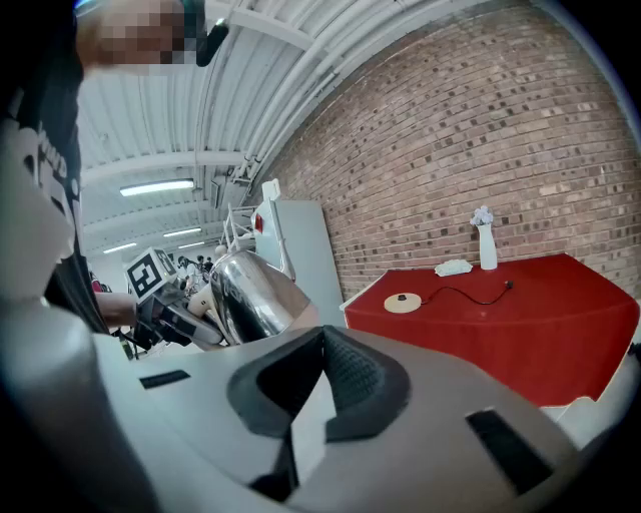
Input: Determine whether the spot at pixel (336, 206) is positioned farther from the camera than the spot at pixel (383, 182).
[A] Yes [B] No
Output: A
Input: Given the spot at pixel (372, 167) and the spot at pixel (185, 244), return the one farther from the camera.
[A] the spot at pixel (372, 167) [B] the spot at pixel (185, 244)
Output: B
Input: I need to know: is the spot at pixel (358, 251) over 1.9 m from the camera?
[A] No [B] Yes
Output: A
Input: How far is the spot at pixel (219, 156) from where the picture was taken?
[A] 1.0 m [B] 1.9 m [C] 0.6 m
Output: B
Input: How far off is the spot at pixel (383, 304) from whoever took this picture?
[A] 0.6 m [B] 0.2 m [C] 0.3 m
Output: A
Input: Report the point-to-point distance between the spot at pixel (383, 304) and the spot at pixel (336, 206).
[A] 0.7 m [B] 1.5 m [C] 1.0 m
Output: C
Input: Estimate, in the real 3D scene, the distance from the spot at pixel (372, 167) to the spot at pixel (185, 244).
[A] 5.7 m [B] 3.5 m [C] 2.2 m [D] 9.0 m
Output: A
